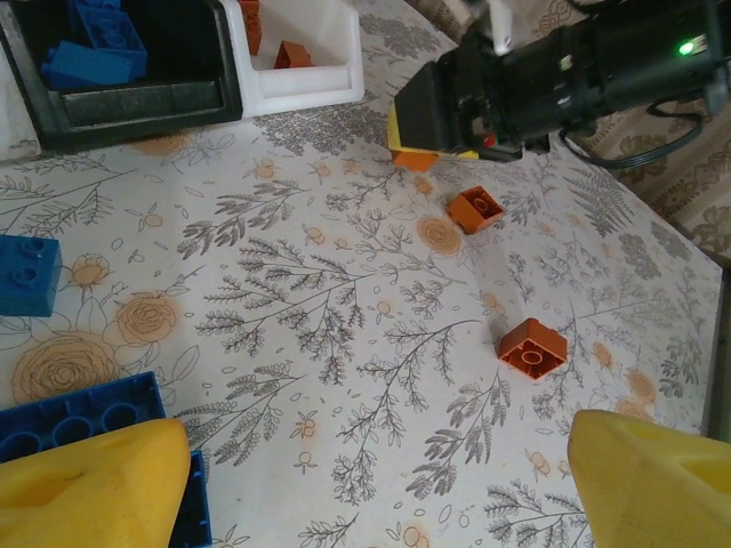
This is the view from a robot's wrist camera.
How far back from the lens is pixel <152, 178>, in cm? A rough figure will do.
27

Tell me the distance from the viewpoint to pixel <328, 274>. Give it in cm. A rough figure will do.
29

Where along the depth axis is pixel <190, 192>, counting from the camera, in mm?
281

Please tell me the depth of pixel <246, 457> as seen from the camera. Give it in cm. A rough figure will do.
21

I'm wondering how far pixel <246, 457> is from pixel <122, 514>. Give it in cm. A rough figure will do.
14

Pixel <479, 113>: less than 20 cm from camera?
No.

